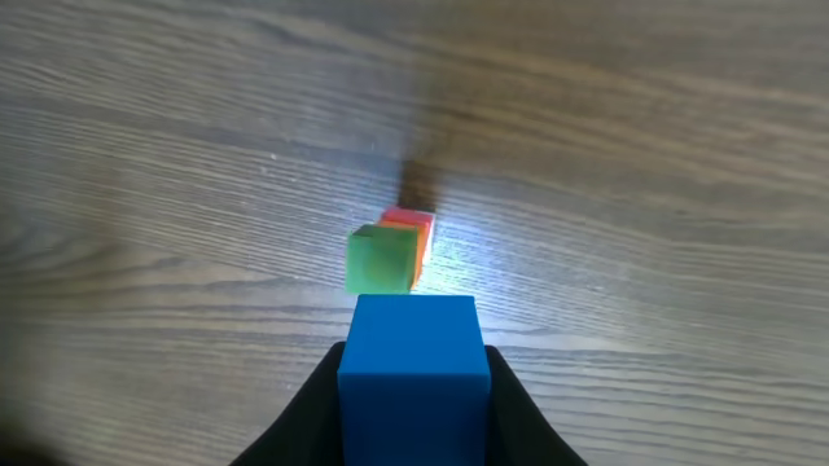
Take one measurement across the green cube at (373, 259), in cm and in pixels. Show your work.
Real span: about 2.9 cm
Edges: (346, 259), (416, 259)
Apparent span = 416 - 346 = 70 px
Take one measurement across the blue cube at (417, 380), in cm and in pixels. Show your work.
Real span: about 2.6 cm
Edges: (338, 380), (490, 380)
Apparent span = 490 - 338 = 152 px
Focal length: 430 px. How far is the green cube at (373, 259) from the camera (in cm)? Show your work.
Depth = focal length * real span / apparent span = 430 * 2.9 / 70 = 17.8 cm
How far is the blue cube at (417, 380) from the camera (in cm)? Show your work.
Depth = focal length * real span / apparent span = 430 * 2.6 / 152 = 7.4 cm
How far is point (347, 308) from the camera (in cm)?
28.7
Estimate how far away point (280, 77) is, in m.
0.26
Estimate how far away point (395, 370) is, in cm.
7.3
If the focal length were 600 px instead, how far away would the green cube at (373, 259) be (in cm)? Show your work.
Depth = focal length * real span / apparent span = 600 * 2.9 / 70 = 24.9 cm
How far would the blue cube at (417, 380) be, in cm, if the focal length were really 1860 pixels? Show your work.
Depth = focal length * real span / apparent span = 1860 * 2.6 / 152 = 31.8 cm
